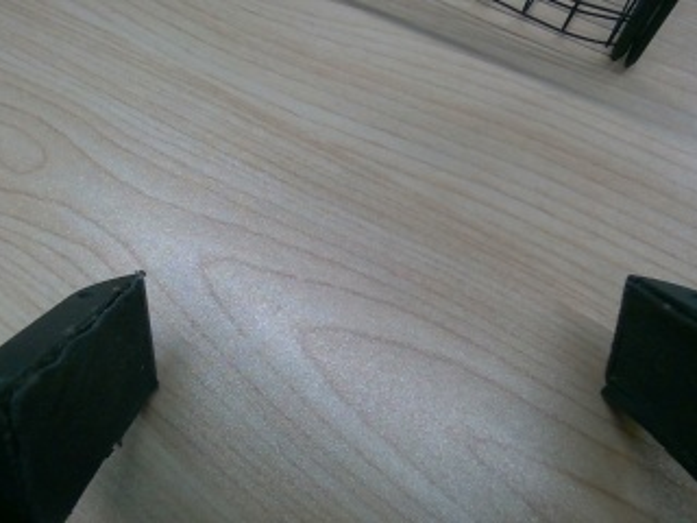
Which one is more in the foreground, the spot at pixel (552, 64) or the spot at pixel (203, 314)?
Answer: The spot at pixel (203, 314)
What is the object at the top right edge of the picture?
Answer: It looks like part of a black wire basket.
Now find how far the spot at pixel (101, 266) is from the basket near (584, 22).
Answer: 0.154m
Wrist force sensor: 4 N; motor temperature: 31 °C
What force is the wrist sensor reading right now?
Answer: The wrist force sensor reads 4 N.
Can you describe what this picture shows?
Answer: Two dark gripper fingers are open above a light wood-grain surface, with part of a black wire mesh object at the top right.
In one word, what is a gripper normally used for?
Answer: Grasping
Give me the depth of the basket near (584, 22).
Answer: 0.146m
